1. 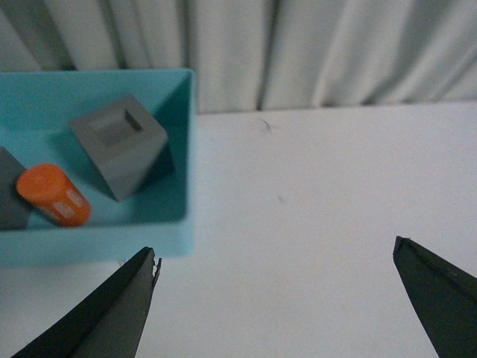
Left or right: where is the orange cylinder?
Left
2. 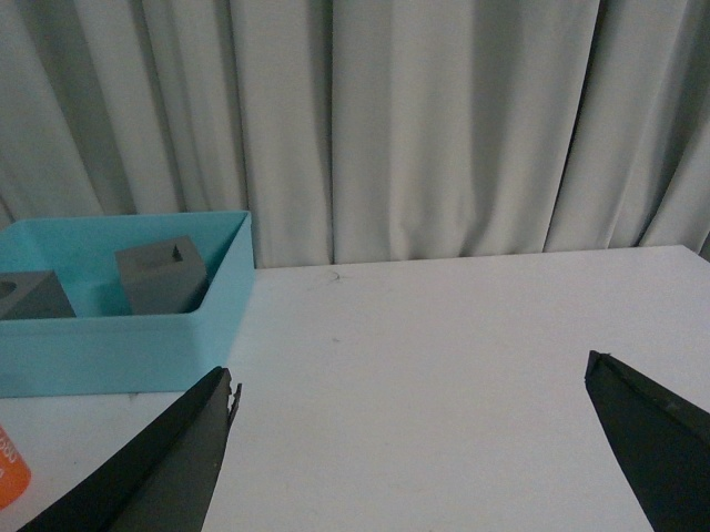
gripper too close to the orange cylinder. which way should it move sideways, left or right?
Right
